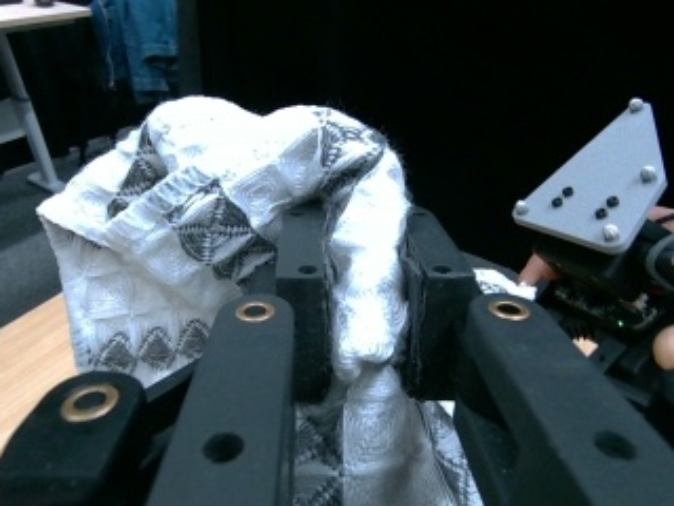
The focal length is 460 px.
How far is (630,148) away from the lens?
0.594ft

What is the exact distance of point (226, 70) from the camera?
1.17m

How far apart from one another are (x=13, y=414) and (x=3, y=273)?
4.595ft

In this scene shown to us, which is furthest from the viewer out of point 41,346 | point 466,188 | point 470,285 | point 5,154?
point 5,154

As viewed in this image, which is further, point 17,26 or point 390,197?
point 17,26

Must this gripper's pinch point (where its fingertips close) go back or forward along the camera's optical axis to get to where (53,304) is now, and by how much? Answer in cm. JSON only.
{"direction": "forward", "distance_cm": 37.0}

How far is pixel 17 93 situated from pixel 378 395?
2085mm

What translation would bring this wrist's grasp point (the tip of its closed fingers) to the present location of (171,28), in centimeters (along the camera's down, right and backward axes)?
(-77.5, -57.6, -145.5)

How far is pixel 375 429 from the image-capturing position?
0.269 feet

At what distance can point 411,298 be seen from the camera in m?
0.09

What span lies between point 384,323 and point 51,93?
90.36 inches

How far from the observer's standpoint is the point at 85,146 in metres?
2.12

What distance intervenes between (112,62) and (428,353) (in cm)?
179.4

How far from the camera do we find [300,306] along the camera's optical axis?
0.08 m

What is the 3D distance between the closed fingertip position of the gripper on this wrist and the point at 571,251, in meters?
0.13

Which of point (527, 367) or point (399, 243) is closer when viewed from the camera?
point (527, 367)

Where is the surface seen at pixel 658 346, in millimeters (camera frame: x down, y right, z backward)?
(38, 130, -188)

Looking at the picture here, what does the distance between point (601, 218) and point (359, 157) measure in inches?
5.09

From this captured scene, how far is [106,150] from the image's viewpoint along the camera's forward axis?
2175mm

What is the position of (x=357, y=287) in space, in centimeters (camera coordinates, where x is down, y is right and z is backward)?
(0.7, 0.4, -8.7)

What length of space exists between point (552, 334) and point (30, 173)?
8.046 feet

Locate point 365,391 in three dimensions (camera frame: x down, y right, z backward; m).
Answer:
(0.025, 0.005, -0.083)

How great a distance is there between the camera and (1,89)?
5.643 feet

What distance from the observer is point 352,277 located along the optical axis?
3.47 inches

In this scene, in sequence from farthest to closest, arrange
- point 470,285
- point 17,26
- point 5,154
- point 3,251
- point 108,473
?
point 5,154 > point 3,251 > point 17,26 > point 470,285 > point 108,473

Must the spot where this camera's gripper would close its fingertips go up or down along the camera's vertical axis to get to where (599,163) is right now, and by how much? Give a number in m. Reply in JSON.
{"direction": "up", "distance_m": 0.032}

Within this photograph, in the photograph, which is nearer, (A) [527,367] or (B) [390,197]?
(A) [527,367]
